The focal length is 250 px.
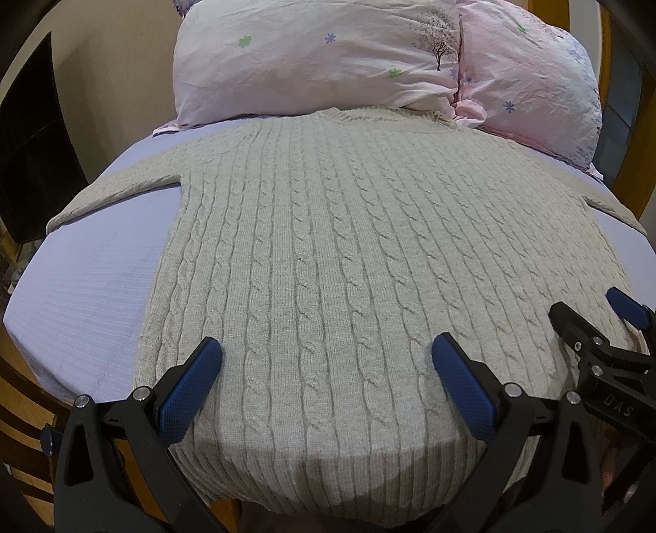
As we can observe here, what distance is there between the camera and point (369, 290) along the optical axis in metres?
0.130

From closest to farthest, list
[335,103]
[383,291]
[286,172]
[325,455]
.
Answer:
1. [325,455]
2. [383,291]
3. [286,172]
4. [335,103]

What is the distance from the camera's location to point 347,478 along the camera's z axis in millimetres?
75

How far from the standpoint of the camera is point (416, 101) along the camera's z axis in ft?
1.113

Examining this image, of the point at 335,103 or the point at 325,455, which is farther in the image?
the point at 335,103

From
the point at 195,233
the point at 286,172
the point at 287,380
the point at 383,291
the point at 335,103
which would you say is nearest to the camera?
the point at 287,380

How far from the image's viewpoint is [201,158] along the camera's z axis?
0.809 ft

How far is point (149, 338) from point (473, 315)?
0.574ft

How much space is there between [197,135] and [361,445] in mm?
468

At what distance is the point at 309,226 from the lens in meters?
0.164

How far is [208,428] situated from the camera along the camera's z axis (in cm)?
8.3

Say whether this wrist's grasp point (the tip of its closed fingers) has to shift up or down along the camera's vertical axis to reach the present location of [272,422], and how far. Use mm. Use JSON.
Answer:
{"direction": "down", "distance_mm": 28}

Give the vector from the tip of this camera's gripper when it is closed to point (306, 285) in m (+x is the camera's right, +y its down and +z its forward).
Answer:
(-0.009, -0.026, 0.002)

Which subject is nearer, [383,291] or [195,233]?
[383,291]

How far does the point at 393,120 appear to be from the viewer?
327 mm

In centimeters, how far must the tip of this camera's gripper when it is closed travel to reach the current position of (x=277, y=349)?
2.9

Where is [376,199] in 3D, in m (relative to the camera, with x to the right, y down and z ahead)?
(0.041, -0.053, 0.184)

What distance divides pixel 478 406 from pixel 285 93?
44.4 cm

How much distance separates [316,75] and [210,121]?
210 millimetres

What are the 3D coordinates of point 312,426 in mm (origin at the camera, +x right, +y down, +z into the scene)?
(-4, 64, 88)

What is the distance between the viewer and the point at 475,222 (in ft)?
0.555

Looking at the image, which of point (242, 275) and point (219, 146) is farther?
point (219, 146)

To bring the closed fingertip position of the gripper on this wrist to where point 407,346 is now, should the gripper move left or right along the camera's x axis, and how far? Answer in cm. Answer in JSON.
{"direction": "right", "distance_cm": 3.9}

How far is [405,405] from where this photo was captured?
0.300 feet

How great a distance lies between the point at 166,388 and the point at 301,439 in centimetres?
5.5

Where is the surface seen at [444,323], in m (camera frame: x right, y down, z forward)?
(0.061, 0.028, 0.116)
